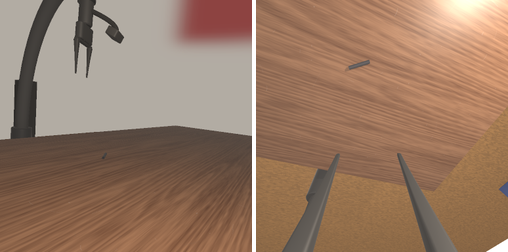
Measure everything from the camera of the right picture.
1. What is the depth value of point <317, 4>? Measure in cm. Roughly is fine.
25 cm.
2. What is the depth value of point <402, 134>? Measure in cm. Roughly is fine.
43 cm.
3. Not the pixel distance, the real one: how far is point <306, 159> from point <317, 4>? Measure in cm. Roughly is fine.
44 cm.
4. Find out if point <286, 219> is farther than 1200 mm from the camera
Yes.
